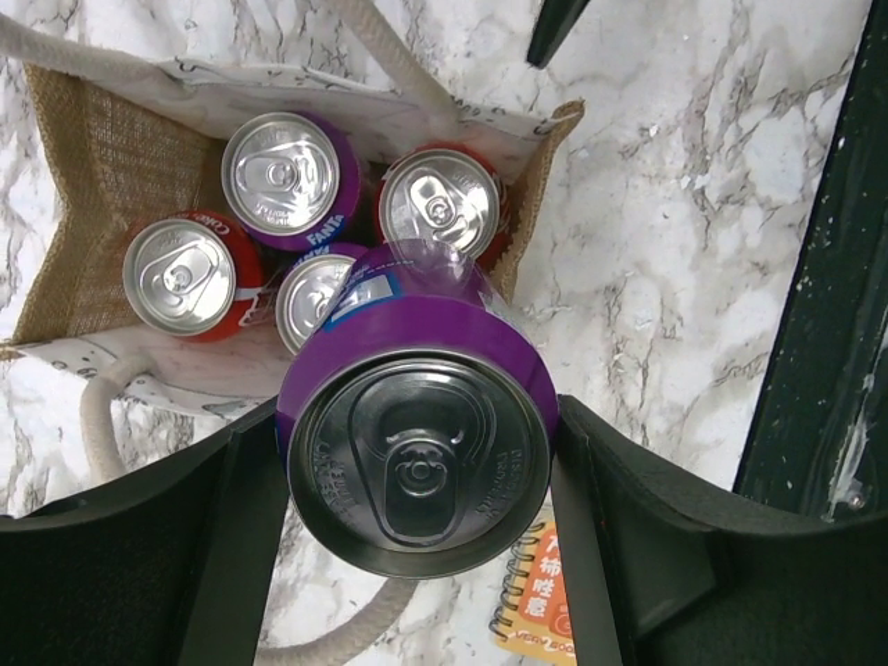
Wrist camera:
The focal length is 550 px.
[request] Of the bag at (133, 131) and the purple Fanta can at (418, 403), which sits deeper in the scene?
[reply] The bag lies farther out.
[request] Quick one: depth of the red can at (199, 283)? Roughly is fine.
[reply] 25 centimeters, roughly.
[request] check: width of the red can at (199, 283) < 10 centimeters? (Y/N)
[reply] Y.
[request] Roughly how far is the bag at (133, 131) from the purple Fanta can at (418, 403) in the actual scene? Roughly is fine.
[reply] About 24 centimeters apart.
